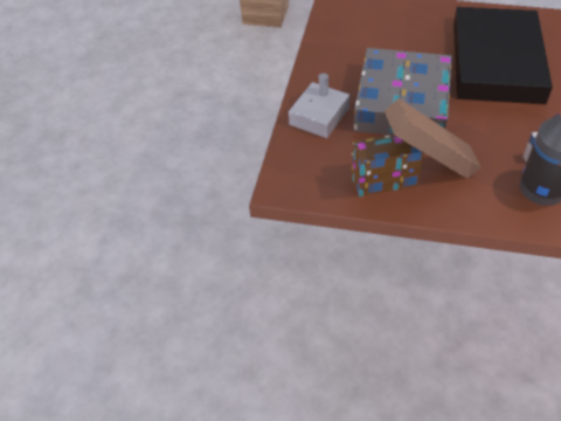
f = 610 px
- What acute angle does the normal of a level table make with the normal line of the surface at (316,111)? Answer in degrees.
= 0
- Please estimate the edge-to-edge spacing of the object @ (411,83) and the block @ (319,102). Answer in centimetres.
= 1.5
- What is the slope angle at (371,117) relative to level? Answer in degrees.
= 89
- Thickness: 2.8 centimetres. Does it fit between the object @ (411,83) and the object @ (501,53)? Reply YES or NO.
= NO.
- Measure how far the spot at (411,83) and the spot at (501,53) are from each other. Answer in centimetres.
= 17.9
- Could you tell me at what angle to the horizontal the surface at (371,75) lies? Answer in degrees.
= 0
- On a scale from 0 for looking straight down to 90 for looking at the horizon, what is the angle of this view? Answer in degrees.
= 39
